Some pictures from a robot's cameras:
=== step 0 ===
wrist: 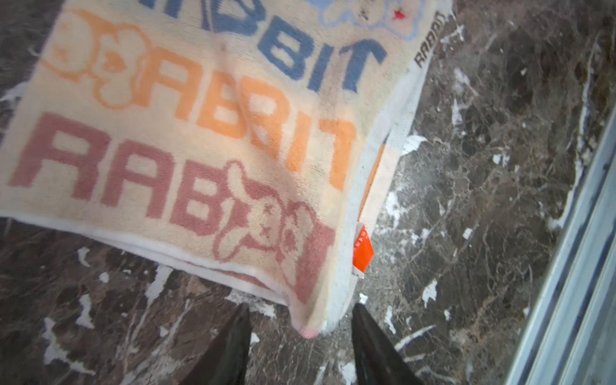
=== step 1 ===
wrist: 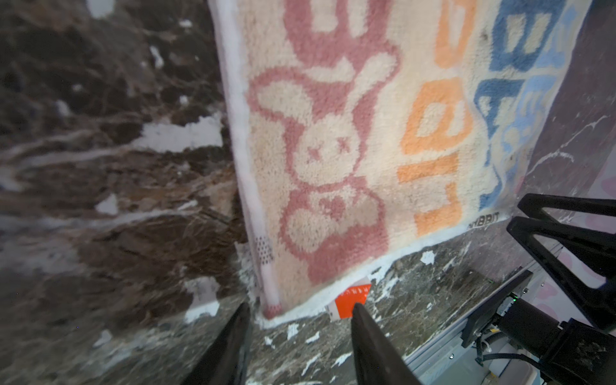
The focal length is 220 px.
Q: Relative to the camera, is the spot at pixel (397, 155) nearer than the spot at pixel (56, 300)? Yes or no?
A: No
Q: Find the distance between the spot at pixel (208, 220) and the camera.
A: 85 mm.
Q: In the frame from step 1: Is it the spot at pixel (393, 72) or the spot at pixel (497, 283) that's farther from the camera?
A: The spot at pixel (497, 283) sits farther back.
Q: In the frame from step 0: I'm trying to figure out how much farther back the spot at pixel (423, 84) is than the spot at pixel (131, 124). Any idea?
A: Depth difference is 32 mm.
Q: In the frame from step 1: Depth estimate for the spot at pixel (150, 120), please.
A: 66 mm from the camera.
